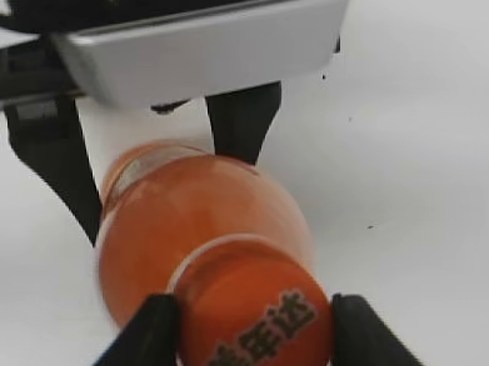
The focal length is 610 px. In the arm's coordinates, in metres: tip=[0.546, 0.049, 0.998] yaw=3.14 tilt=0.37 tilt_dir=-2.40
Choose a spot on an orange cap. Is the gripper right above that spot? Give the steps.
Orange cap: at (257, 332)
Spot straight below the gripper: (255, 343)
Offset right in the image ≈ -0.002 m
Offset up in the image ≈ 0.006 m
Image right, in the arm's axes = (cos(yaw), sin(yaw)) = (cos(3.14), sin(3.14)) = (-1.000, 0.002)
Image up, in the arm's axes = (-sin(yaw), cos(yaw)) = (-0.002, -1.000)
Move = offset right × image right + offset up × image up = -0.002 × (-1.000, 0.002) + 0.006 × (-0.002, -1.000) = (0.002, -0.006) m
Goal = tip + move = (0.546, 0.049) + (0.002, -0.006) = (0.548, 0.043) m
Length of the move = √(0.002² + (-0.006)²) = 0.006 m
Lined up (within 0.02 m)? 0.006 < 0.02, so yes
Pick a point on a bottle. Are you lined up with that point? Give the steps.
Bottle: at (199, 226)
Spot straight below the gripper: (255, 343)
Offset right in the image ≈ -0.005 m
Offset up in the image ≈ 0.019 m
Image right, in the arm's axes = (cos(yaw), sin(yaw)) = (cos(3.14), sin(3.14)) = (-1.000, 0.002)
Image up, in the arm's axes = (-sin(yaw), cos(yaw)) = (-0.002, -1.000)
Move = offset right × image right + offset up × image up = -0.005 × (-1.000, 0.002) + 0.019 × (-0.002, -1.000) = (0.005, -0.019) m
Goal = tip + move = (0.546, 0.049) + (0.005, -0.019) = (0.551, 0.030) m
Length of the move = √(0.005² + (-0.019)²) = 0.01965 m
Lined up (within 0.02 m)? 0.01965 < 0.02, so yes
